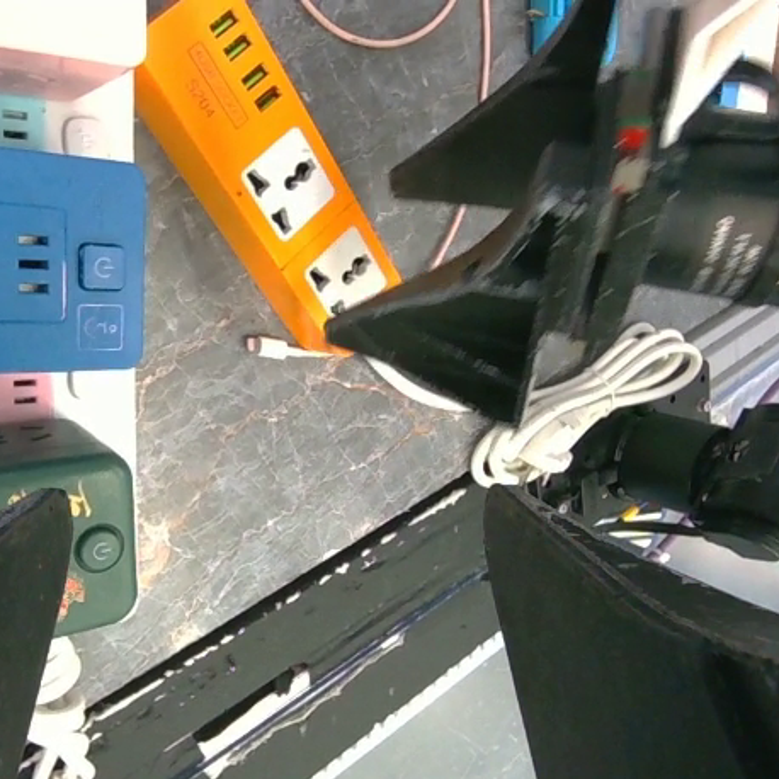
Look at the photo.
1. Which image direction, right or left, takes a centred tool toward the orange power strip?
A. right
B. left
B. left
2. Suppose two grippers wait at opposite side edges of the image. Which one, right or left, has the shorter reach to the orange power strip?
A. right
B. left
B. left
